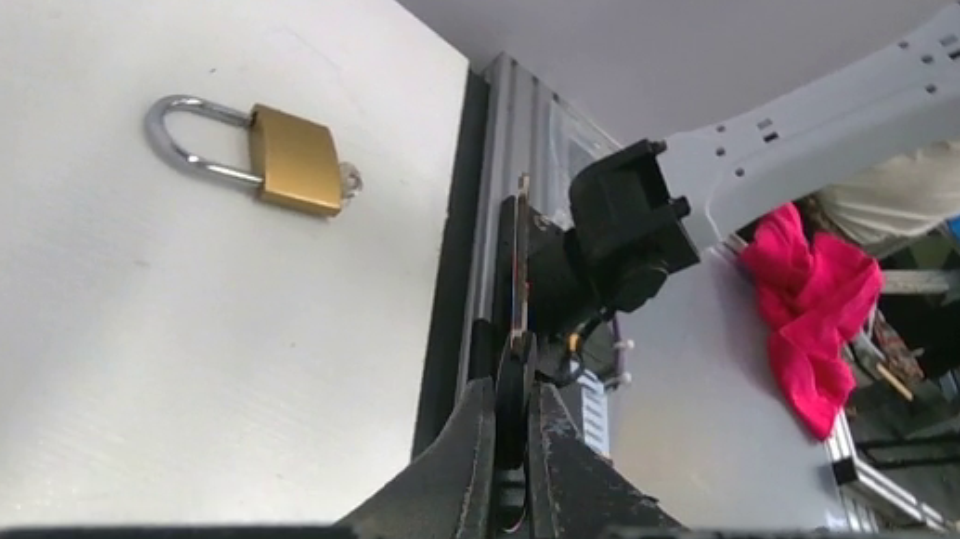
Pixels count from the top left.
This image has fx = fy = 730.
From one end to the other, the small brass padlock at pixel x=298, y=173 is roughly 13 cm.
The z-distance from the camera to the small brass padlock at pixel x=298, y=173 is 43 cm.
